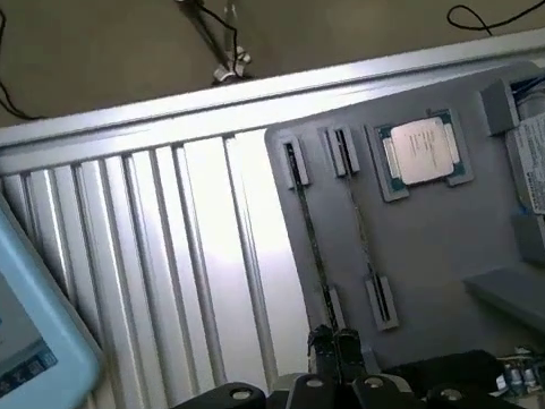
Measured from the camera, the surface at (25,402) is 308 millimeters away.
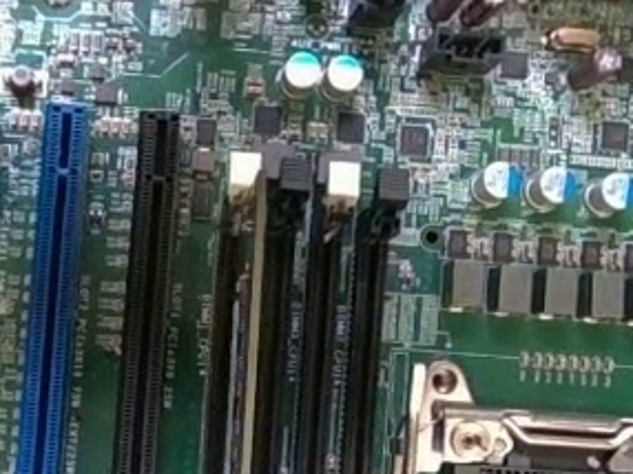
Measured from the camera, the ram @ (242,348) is 190 millimeters away.
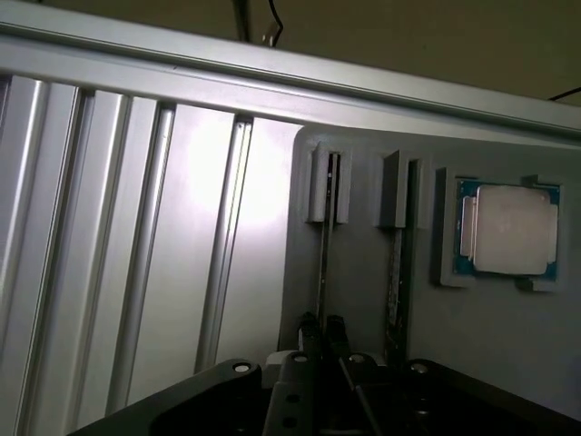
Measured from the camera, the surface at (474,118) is 193 millimeters away.
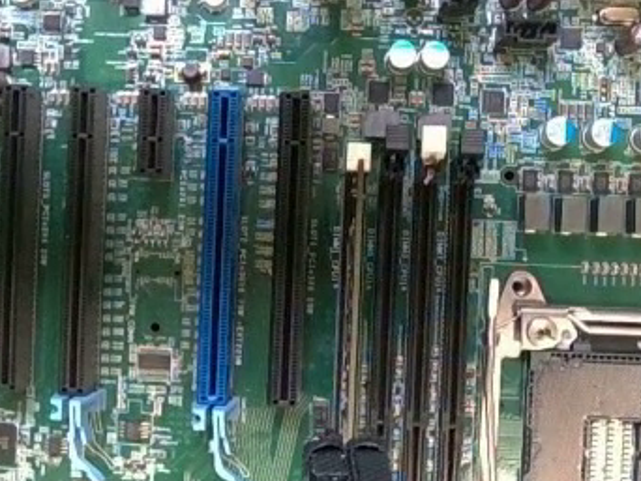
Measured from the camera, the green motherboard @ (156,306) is 219 millimeters away.
